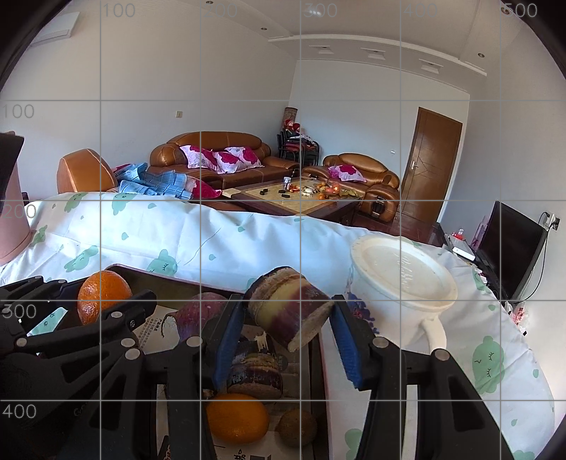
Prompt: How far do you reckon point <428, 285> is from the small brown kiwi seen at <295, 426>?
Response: approximately 139 mm

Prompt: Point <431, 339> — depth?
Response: approximately 111 mm

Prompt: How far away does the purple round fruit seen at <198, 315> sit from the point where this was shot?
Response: approximately 137 mm

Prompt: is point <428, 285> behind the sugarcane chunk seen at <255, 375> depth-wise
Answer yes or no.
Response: yes

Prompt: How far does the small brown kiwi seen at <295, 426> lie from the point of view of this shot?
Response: approximately 97 mm

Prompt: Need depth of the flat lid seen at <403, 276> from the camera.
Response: approximately 150 mm

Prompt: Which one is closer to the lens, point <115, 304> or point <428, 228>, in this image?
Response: point <115, 304>

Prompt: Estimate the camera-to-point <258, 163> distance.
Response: approximately 2927 mm

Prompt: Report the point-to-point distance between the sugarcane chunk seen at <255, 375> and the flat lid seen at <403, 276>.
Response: approximately 128 mm

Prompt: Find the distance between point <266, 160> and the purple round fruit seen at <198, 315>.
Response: approximately 3415 mm

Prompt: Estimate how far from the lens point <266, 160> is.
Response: approximately 3255 mm

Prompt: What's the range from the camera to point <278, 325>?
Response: approximately 94 mm

